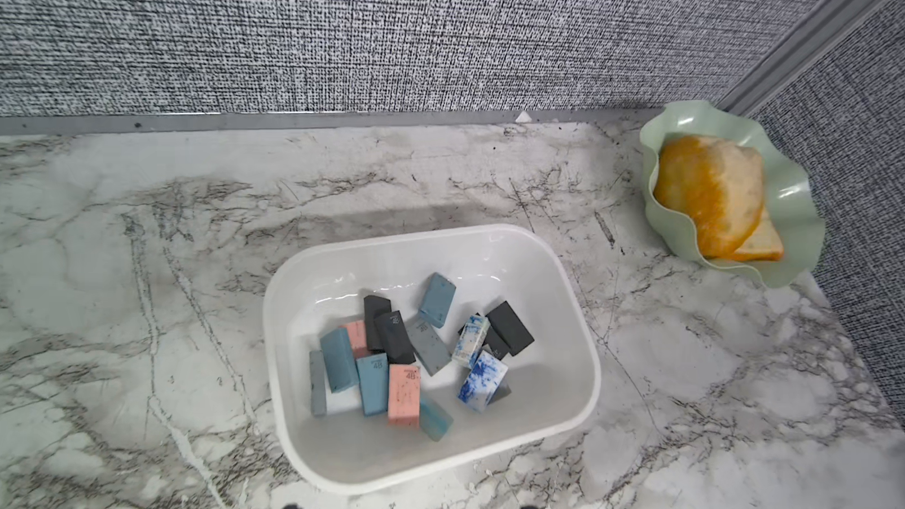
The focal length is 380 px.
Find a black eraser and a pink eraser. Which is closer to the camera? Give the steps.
Black eraser: pixel (506, 323), depth ≈ 34.6 cm
Pink eraser: pixel (404, 377), depth ≈ 29.1 cm
Depths: 29.1 < 34.6
Answer: pink eraser
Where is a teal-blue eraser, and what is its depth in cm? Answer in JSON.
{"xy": [374, 363], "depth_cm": 29.7}
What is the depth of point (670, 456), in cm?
35.0
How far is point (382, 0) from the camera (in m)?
0.344
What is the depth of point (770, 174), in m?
0.449
